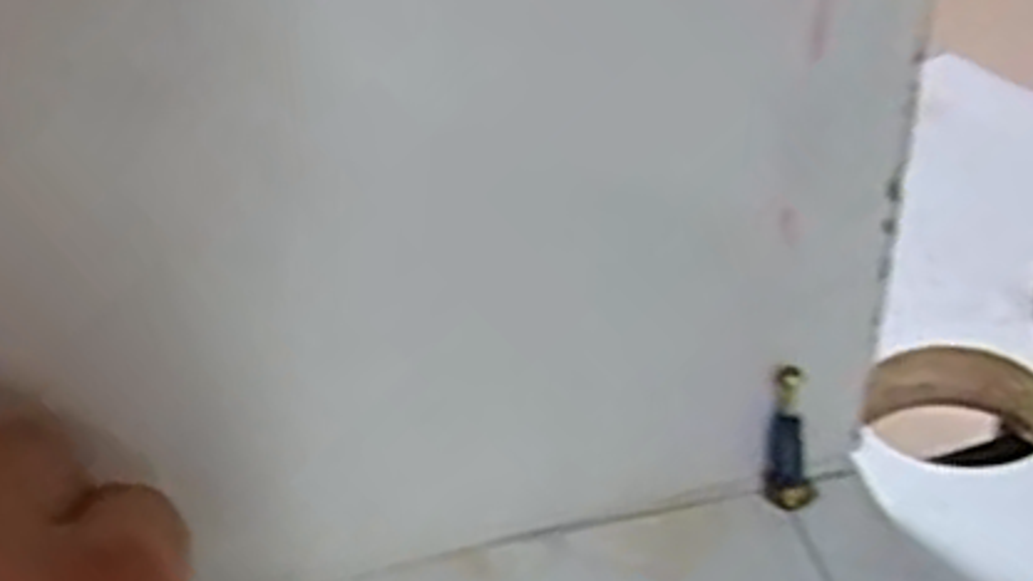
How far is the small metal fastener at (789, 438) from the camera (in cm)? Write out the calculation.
Edges: (779, 366), (795, 511)
Actual span ≈ 3.0 cm
Span in the image = √((795 − 779)² + (511 − 366)²) = 146 px
Focal length ≈ 1580 px
Distance = focal length × actual span ÷ span in the image = 1580 × 3.0 ÷ 146 = 32.5 cm
